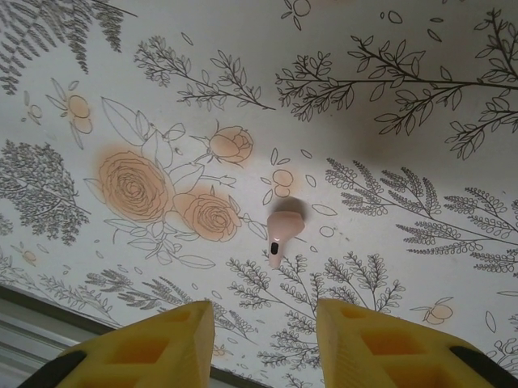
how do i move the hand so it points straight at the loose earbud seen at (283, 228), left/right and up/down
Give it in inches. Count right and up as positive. +0.3, +0.1
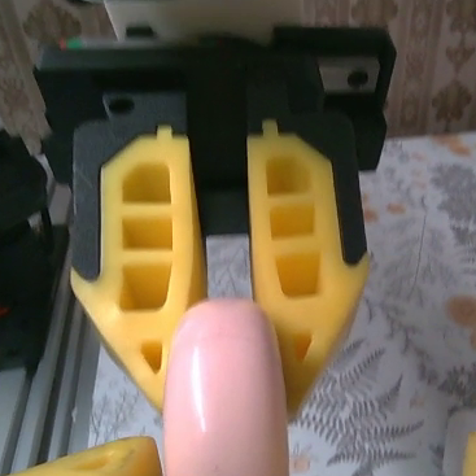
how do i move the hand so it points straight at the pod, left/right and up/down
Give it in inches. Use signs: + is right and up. -0.5, +0.6
